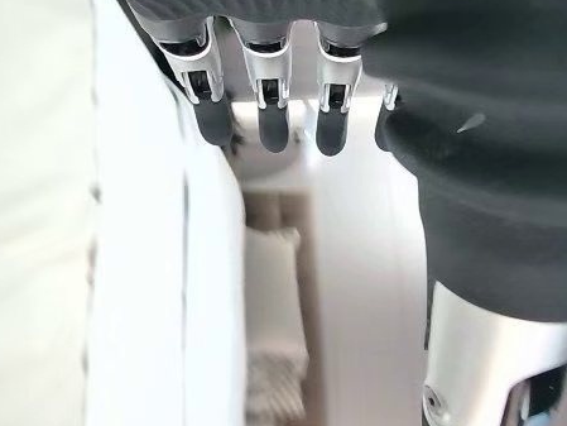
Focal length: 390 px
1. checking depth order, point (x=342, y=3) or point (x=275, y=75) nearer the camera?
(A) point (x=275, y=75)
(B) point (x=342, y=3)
B
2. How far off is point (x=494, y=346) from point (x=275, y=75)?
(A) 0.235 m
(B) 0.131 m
B
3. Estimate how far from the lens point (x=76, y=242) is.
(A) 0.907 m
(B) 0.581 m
B
